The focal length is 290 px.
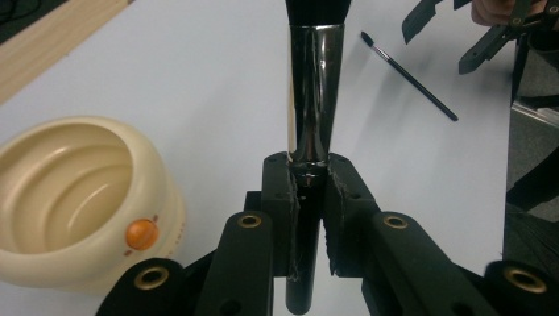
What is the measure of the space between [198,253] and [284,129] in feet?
0.49

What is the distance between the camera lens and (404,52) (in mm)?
385

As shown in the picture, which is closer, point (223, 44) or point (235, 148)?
point (235, 148)

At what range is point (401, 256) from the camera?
0.197 ft

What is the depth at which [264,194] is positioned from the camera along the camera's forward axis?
8.2 cm

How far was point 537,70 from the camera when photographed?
1.38 metres

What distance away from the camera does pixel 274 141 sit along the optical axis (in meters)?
0.30

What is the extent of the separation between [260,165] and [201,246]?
0.09 m

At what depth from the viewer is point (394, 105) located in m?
0.34

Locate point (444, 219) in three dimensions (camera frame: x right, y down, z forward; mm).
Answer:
(161, 59, 277)

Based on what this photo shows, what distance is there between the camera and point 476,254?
26.3 centimetres

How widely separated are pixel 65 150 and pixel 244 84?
19.1 centimetres

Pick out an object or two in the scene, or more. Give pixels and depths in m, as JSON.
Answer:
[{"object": "bowl", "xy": [65, 178], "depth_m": 0.210}, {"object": "thin brush", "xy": [408, 75], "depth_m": 0.360}]

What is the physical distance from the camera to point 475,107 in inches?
13.84

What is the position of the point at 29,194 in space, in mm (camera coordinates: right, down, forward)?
(-166, 24, 189)

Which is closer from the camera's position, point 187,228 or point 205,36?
point 187,228

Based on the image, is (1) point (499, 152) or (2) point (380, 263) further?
(1) point (499, 152)

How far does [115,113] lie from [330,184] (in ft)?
0.92
